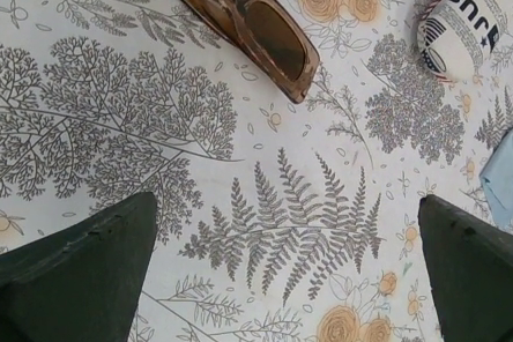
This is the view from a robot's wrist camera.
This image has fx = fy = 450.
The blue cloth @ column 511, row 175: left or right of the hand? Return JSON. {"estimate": "right"}
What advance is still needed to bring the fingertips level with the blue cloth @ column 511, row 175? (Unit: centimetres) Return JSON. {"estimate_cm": 18.2}
